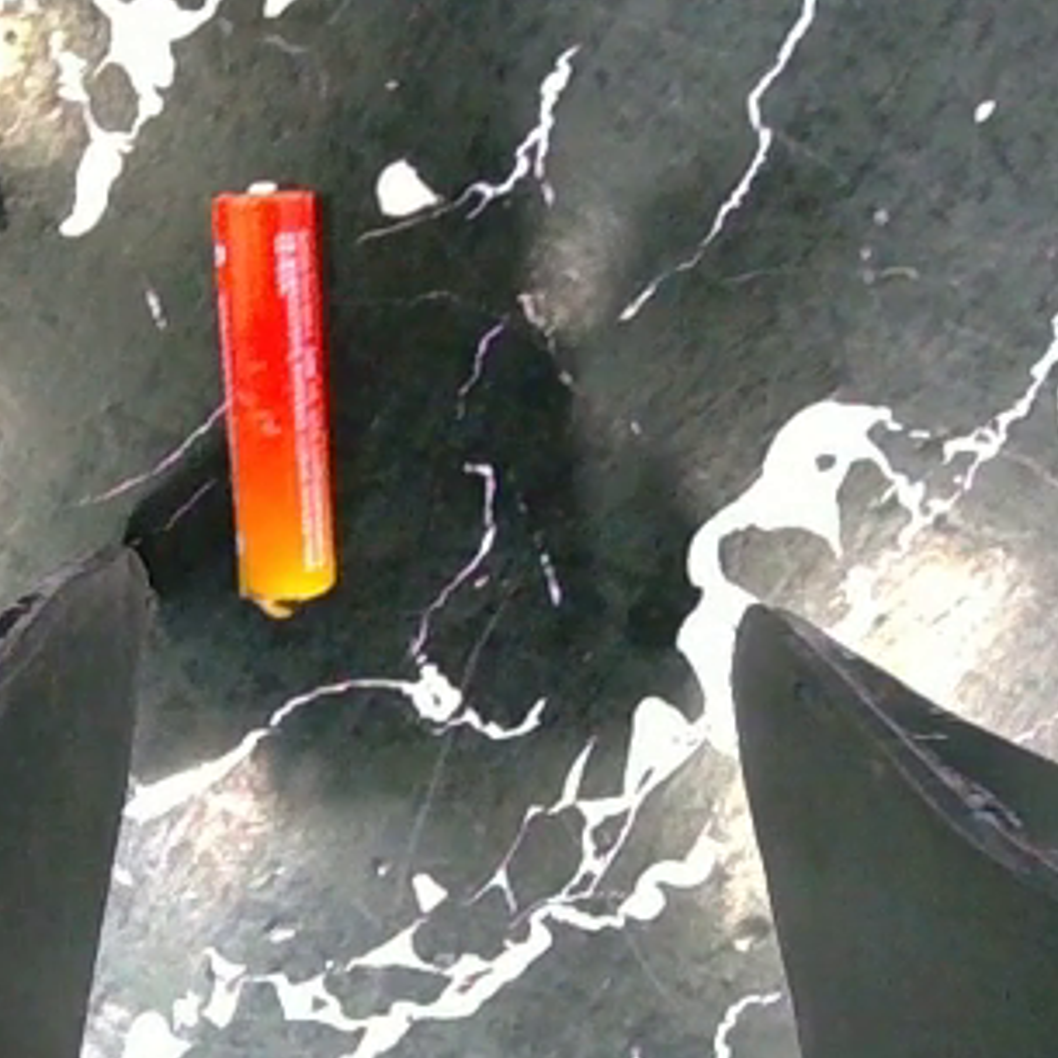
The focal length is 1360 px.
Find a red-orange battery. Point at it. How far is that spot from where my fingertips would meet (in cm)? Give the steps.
Where the fingertips would meet: pixel (431, 653), depth: about 14.9 cm
Red-orange battery: pixel (268, 227), depth: about 13.7 cm
Ahead = object depth - fingertip depth = 13.7 - 14.9 = -1.2 cm
Right of the fingertips: about -1.6 cm
Down from the fingertips: about -4.4 cm
Straight-line distance = sqrt(ahead^2 + right^2 + down^2) = sqrt((-1.2)^2 + (-1.6)^2 + (-4.4)^2) = 4.8 cm
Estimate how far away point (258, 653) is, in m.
0.16
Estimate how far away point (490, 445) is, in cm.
15.3
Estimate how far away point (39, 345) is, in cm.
14.8
